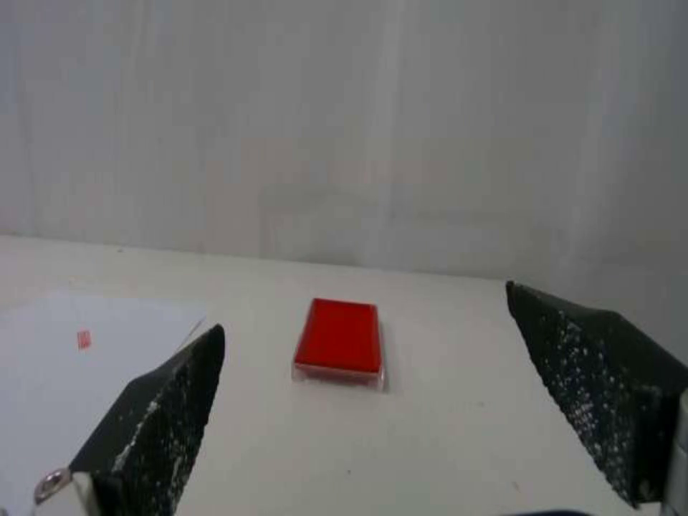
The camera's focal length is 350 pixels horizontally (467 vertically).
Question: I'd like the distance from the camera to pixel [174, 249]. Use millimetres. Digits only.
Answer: 630

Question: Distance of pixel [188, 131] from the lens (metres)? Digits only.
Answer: 0.584

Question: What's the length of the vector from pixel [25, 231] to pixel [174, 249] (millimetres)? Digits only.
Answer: 267

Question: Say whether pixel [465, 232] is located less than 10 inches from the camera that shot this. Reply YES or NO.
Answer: NO

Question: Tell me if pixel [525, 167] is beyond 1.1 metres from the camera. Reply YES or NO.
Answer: NO

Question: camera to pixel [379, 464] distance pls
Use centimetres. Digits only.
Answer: 27.1

